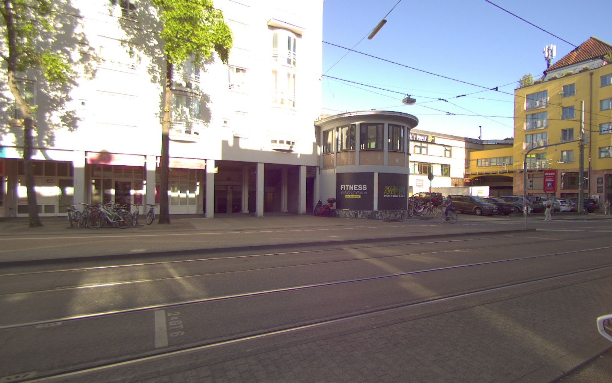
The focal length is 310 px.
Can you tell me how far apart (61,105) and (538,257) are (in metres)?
20.6

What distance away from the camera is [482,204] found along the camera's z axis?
85.4ft

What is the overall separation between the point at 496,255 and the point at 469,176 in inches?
2000

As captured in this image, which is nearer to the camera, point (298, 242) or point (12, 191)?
point (298, 242)

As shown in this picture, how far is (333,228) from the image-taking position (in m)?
13.9

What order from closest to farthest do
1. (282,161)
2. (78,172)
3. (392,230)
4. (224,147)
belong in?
(392,230)
(78,172)
(224,147)
(282,161)

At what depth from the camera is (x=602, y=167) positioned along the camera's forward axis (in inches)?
1475

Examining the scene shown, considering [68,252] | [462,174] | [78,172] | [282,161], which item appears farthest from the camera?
[462,174]

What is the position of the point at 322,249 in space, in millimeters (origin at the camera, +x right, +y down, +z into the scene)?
(404, 1516, 8866)

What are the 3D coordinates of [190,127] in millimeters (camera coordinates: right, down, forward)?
(-7001, -3792, 18602)

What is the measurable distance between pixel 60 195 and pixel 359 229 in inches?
676

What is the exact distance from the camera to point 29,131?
1248 centimetres

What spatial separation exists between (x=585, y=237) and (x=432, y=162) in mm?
39693

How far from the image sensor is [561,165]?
135 ft

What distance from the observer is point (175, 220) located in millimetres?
16321

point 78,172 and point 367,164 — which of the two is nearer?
point 78,172

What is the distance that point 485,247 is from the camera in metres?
9.57

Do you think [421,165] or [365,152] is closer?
[365,152]

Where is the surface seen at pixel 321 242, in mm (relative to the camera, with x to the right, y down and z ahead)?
(399, 1466, 9876)

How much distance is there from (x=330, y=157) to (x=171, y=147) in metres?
10.2

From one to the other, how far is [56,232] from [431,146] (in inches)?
1913

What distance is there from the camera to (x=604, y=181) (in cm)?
4531

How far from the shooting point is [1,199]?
1681cm
